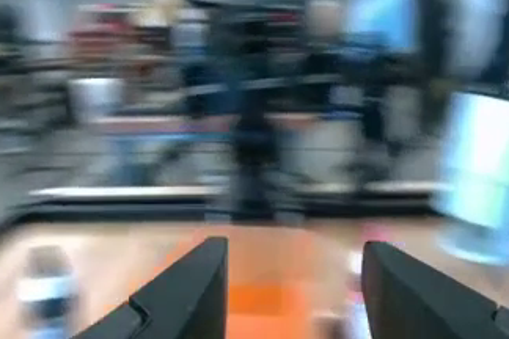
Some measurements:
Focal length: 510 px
1. gripper to the bottle at pixel (46, 287) move?? left right up down fwd back
Answer in mm.
177 mm left, 163 mm down, 248 mm forward.
